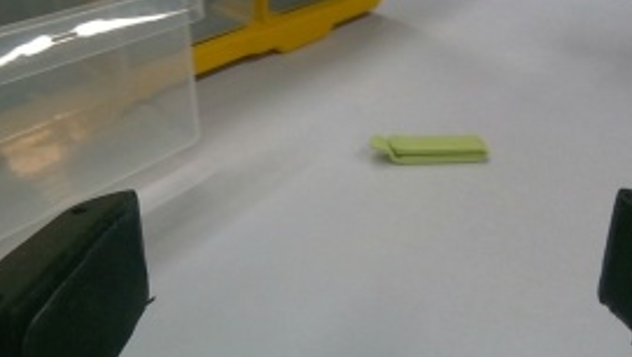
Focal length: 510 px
1. Estimate depth: the surface at <574, 10>. Reply in plain English.
The camera is separated from the surface at <574, 10> by 47.6 centimeters.
2. What's the z-distance of the surface at <127, 117> from the camera? Reply in plain English.
The surface at <127, 117> has a depth from the camera of 21.9 centimeters.
3. How far from the camera would you say the point at <432, 148> is? Reply in plain English.
The point at <432, 148> is at a depth of 27.9 centimeters.
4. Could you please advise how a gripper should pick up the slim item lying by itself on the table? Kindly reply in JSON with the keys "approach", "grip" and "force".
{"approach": "come down from above", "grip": "close the fingers across its narrow sides near the middle", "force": "gentle"}
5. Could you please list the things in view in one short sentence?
In view are a slim yellow-green item, a clear plastic container, part of a yellow object, a pale tabletop and two dark gripper fingers.
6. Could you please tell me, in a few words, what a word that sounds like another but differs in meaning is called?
A homophone.
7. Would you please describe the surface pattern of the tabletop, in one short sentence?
The tabletop looks plain and pale, with only soft shadows and no printed pattern.
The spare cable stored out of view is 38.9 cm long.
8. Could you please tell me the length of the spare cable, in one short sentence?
The spare cable is 38.9 cm long.
